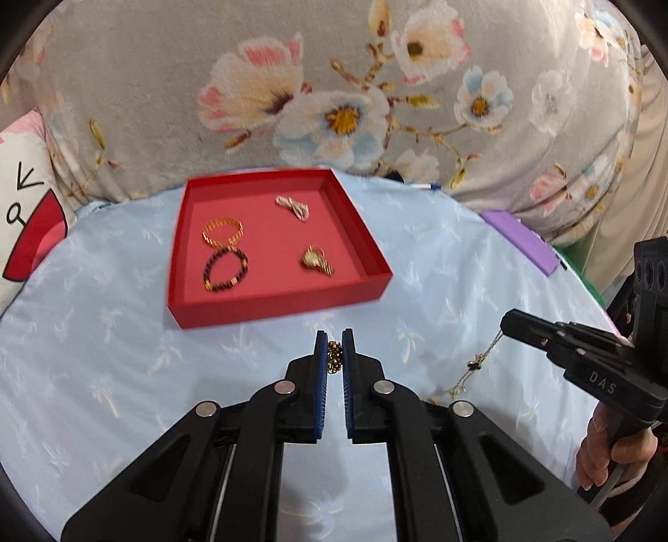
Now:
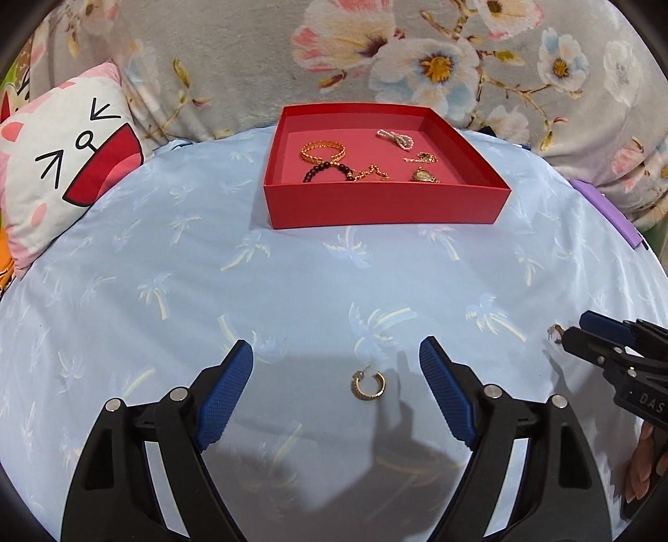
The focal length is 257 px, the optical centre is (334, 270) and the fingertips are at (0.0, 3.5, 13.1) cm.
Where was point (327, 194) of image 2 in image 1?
[219, 307]
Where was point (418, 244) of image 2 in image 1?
[301, 339]
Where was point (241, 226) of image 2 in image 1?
[156, 326]
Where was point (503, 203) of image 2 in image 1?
[386, 284]
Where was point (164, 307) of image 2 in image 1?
[114, 407]
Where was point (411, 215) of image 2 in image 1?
[295, 310]
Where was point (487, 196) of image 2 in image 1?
[366, 286]
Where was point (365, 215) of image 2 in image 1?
[254, 315]
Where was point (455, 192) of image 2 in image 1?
[333, 290]
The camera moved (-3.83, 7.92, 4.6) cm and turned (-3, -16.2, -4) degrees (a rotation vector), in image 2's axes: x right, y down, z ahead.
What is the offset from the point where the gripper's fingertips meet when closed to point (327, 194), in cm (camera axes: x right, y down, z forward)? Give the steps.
Same point in image 1: (219, 307)
Lens distortion: small
With the camera's turn undone = (219, 307) rotated by (3, 16.2, 4) degrees = (297, 286)
Shift in y = 286 - 194 = 92 px
Pixels from centre = 286 - 270 = 16 px
Depth = (focal length · move down - pixels from centre · move ahead) / shift = (257 · 7.92 - 16 · 4.6) / 92 = (2035.44 - 73.6) / 92 = 1961.84 / 92 = 21.3 cm
Right of the camera ≈ -0.5 cm
Down from the camera ≈ -6.6 cm
Offset = (right, down, depth) - fingertips = (-0.5, -6.6, 21.3) - (0.0, 3.5, 13.1) = (-0.5, -10.1, 8.2) cm
Would closing now pinch that exact spot? no
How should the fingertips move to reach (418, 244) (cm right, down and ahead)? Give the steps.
Same point in image 1: (301, 339)
Lens distortion: small
With the camera's turn undone = (301, 339) rotated by (3, 16.2, 4) degrees = (370, 325)
Shift in y = 325 - 244 = 81 px
Pixels from centre = 325 - 270 = 55 px
Depth = (focal length · move down - pixels from centre · move ahead) / shift = (257 · 7.92 - 55 · 4.6) / 81 = (2035.44 - 253) / 81 = 1782.44 / 81 = 22.0 cm
Right of the camera ≈ 7.6 cm
Down from the camera ≈ -2.3 cm
Offset = (right, down, depth) - fingertips = (7.6, -2.3, 22.0) - (0.0, 3.5, 13.1) = (7.6, -5.8, 8.9) cm
Would closing now pinch that exact spot? no
